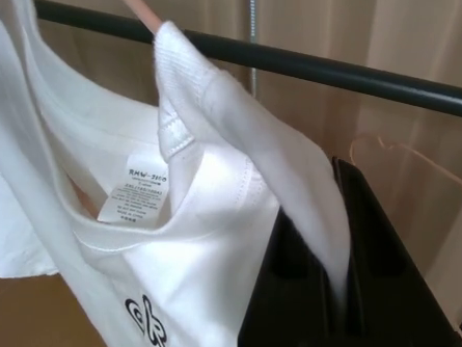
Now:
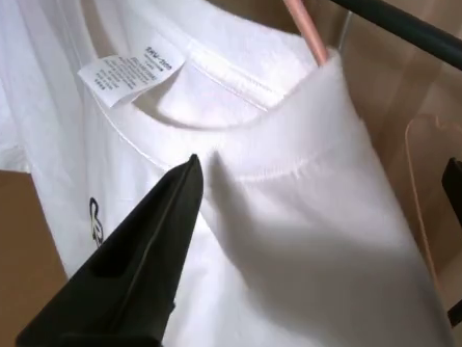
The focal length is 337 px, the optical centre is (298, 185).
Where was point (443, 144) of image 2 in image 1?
[389, 155]
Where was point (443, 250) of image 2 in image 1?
[423, 251]
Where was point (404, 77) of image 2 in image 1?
[329, 103]
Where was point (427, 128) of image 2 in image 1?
[368, 144]
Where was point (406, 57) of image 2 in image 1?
[325, 84]
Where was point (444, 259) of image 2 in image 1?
[427, 258]
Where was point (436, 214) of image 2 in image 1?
[405, 220]
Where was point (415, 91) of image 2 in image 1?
[345, 114]
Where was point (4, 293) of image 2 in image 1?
out of view
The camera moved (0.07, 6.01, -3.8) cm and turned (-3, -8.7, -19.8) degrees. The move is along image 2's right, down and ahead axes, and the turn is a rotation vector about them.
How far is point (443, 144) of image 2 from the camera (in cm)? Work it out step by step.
Same point in image 1: (389, 155)
Lens distortion: small
Corrected for the turn = (389, 155) rotated by (3, 8.7, 19.8) degrees = (455, 179)
Disparity in y = 179 − 144 = 35 px
Pixels from centre = 179 − 185 = -6 px
Depth = (focal length × move down − pixels from centre × move ahead) ÷ disparity = (337 × 6.01 − (-6) × (-3.8)) ÷ 35 = (2025.37 − 22.8) ÷ 35 = 2002.57 ÷ 35 = 57.2 cm
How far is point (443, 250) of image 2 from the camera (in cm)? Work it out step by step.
Same point in image 1: (423, 251)
Lens distortion: small
Corrected for the turn = (423, 251) rotated by (3, 8.7, 19.8) degrees = (453, 286)
Disparity in y = 286 − 250 = 36 px
Pixels from centre = 286 − 185 = 101 px
Depth = (focal length × move down − pixels from centre × move ahead) ÷ disparity = (337 × 6.01 − 101 × (-3.8)) ÷ 36 = (2025.37 − (-383.8)) ÷ 36 = 2409.17 ÷ 36 = 66.9 cm
